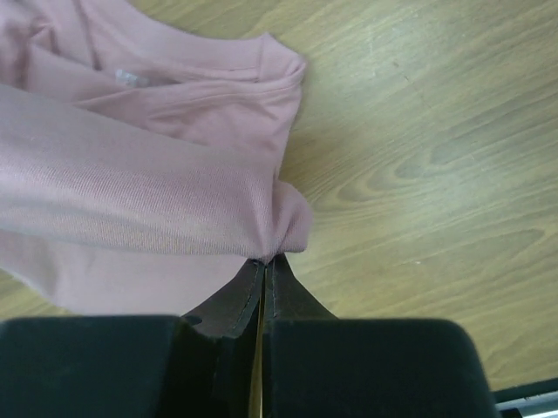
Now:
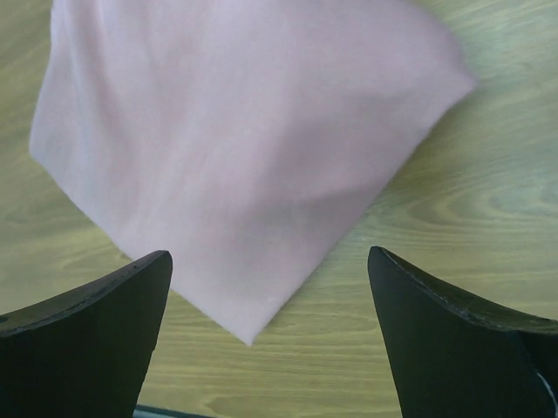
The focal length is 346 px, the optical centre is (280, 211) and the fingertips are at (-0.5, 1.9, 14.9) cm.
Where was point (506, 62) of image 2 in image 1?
[380, 64]
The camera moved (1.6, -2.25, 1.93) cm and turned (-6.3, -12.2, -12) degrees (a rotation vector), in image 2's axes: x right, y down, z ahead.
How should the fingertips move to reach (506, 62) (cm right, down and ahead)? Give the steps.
Match in image 1: (380, 64)
Lens distortion: small
Corrected for the turn = (380, 64) rotated by (6.3, 12.2, 12) degrees = (513, 35)
Shift in y = 35 − 62 = -27 px
Pixels from centre = 35 − 211 = -176 px
Depth = (focal length × move down − pixels from centre × move ahead) / shift = (346 × (-2.25) − (-176) × 1.93) / (-27) = (-778.5 − (-339.68)) / (-27) = -438.82 / (-27) = 16.3 cm
Right of the camera ≈ 10.9 cm
Down from the camera ≈ -7.1 cm
Offset = (right, down, depth) − fingertips = (10.9, -7.1, 16.3) − (-0.5, 1.9, 14.9) = (11.4, -9.0, 1.4) cm
Would the fingertips close on that exact spot? no
